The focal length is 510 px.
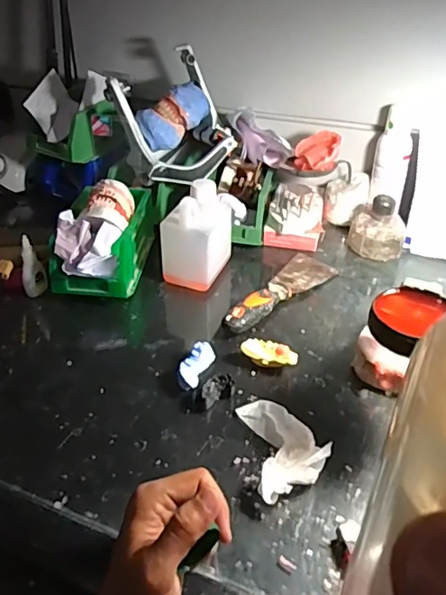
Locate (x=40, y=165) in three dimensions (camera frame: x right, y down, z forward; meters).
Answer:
(-0.331, -0.239, 0.892)

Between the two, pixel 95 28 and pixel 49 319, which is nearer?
pixel 49 319

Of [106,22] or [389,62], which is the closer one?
[106,22]

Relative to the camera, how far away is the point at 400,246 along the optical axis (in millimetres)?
747

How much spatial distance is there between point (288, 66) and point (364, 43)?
16.4cm

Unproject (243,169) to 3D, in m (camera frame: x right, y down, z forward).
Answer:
(0.033, -0.206, 0.805)

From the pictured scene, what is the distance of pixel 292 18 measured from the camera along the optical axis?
38.93 inches

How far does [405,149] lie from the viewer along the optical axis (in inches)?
28.98

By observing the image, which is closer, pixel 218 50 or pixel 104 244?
pixel 104 244

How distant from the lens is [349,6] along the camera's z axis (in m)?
0.982

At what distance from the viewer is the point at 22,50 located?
2.944 feet

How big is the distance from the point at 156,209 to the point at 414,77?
2.129ft

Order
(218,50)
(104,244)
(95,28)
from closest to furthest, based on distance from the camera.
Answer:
(104,244) → (95,28) → (218,50)

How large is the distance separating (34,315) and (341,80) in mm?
803

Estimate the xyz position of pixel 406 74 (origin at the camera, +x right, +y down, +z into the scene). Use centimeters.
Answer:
(39.1, -47.5, 106.5)

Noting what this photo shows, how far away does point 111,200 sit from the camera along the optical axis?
643 millimetres

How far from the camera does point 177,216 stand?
0.636 meters

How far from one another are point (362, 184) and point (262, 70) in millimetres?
399

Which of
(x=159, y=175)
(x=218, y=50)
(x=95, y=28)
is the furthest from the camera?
(x=218, y=50)

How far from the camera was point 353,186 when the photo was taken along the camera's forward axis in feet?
2.606

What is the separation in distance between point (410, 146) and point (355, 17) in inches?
17.61

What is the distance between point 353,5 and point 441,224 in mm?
533

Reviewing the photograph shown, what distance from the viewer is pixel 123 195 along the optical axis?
65.6cm
